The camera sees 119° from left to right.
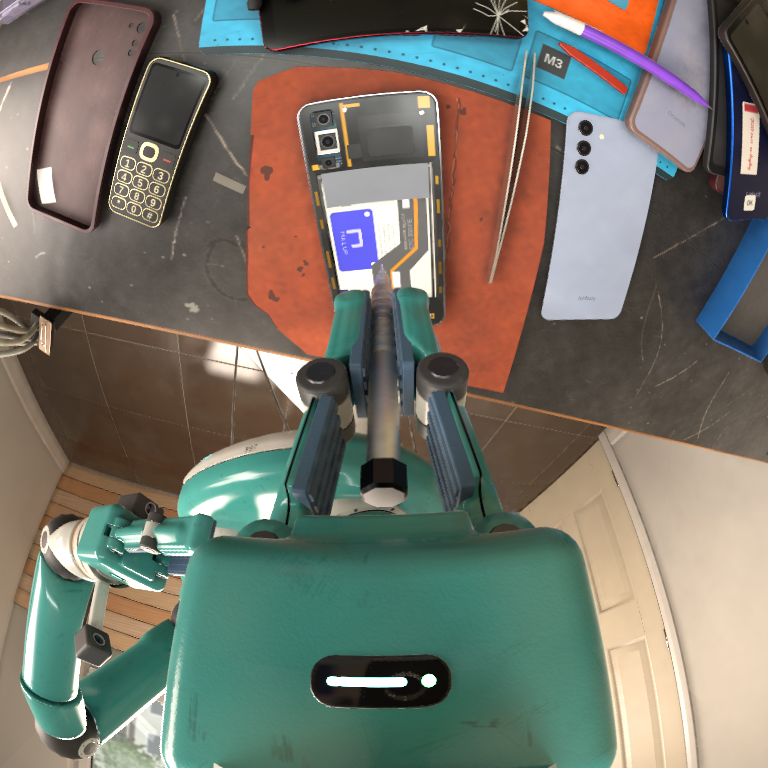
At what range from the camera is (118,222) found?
205mm

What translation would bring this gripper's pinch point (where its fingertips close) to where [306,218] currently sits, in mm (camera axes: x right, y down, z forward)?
(-49, -88, 82)

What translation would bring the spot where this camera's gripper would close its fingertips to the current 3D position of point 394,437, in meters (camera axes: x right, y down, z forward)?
(0.003, 0.032, -0.039)

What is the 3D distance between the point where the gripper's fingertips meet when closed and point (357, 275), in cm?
12.0

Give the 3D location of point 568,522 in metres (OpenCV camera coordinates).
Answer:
(0.987, 0.741, 1.716)

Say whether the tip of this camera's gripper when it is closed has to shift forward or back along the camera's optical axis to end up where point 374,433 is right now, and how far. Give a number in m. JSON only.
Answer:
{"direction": "back", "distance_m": 0.038}

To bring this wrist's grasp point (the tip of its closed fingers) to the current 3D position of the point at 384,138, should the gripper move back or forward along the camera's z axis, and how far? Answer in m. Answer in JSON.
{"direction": "forward", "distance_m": 0.041}

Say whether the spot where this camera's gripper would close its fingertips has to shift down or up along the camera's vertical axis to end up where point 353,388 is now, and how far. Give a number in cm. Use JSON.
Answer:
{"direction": "down", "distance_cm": 1.9}

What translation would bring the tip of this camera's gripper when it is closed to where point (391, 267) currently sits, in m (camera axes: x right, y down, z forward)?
(0.005, -0.059, 0.101)

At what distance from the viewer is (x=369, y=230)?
0.715ft

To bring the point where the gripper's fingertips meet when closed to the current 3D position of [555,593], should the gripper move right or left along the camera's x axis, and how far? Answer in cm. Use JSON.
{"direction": "right", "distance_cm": 2.6}

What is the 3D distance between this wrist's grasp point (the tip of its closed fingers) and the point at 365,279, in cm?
12.0

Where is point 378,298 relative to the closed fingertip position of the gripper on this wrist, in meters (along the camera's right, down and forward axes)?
(-0.002, -0.017, 0.010)

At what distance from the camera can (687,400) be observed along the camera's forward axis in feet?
1.149

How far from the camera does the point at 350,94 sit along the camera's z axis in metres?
0.163

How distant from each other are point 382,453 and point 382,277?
0.314 feet

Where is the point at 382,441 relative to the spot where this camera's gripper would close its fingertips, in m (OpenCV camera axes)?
(0.000, 0.032, -0.041)

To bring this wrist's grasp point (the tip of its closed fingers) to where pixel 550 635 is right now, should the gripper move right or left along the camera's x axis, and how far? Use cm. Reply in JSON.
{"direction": "right", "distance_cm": 2.4}
